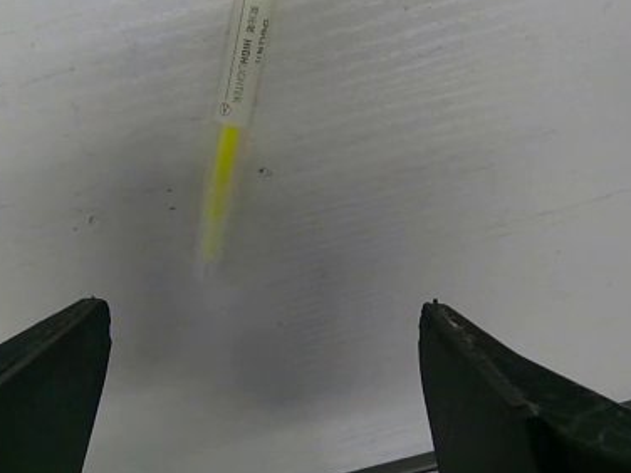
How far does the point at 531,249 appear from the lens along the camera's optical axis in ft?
0.73

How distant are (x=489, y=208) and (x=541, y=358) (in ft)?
0.23

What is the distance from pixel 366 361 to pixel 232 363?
4.8cm

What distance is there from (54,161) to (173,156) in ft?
0.12

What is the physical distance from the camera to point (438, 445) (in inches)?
5.09

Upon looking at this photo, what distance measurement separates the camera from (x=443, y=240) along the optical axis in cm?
21.8

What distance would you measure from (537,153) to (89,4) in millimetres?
138

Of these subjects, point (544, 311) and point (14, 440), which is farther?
point (544, 311)

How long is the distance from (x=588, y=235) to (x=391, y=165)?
74mm

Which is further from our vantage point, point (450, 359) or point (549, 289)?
point (549, 289)

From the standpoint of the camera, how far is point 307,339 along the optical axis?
0.755 feet

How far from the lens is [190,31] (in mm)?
178

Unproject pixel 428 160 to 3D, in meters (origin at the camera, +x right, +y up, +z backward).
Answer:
(0.035, 0.023, -0.204)

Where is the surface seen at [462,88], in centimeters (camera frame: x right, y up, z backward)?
(4.3, 4.3, -19.4)

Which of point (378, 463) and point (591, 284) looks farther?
point (378, 463)

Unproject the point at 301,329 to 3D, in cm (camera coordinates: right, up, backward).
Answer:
(-0.5, -3.2, -22.8)

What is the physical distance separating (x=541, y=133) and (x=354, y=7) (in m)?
0.07

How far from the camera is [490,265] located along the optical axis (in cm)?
22.4

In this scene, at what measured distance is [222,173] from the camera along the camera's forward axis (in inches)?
7.79

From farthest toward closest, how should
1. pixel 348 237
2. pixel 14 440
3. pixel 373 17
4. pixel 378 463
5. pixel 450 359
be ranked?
pixel 378 463
pixel 348 237
pixel 373 17
pixel 450 359
pixel 14 440

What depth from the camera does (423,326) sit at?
0.14m

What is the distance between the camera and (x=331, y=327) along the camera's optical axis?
229 mm

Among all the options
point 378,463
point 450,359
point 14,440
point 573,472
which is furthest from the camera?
point 378,463
